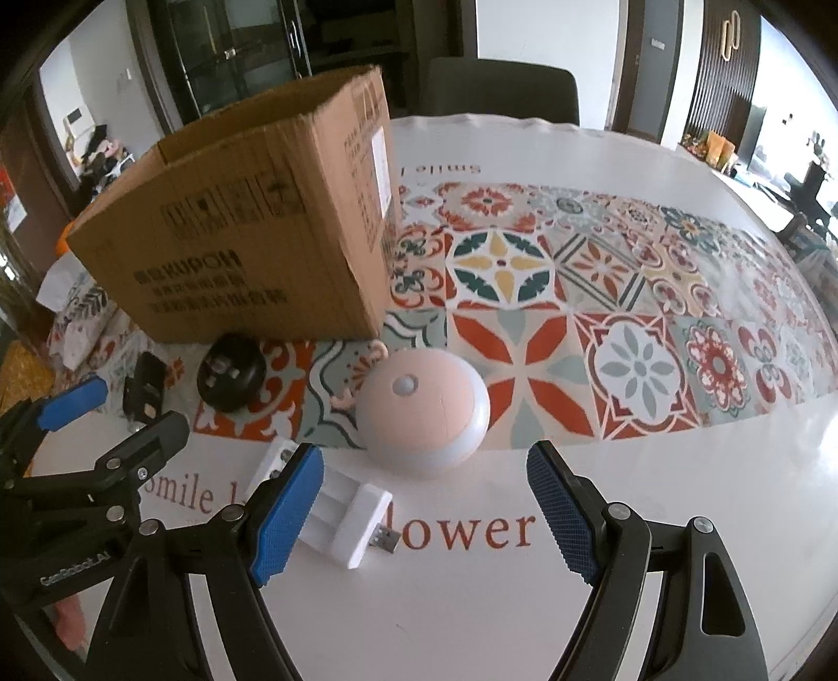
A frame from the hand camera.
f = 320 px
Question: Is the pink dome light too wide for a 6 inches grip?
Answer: no

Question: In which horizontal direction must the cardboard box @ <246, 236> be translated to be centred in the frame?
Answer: right

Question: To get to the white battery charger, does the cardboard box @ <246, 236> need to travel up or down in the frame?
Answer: down

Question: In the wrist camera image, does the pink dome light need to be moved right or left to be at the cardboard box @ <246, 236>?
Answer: left

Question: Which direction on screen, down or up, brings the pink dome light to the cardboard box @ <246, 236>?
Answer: up

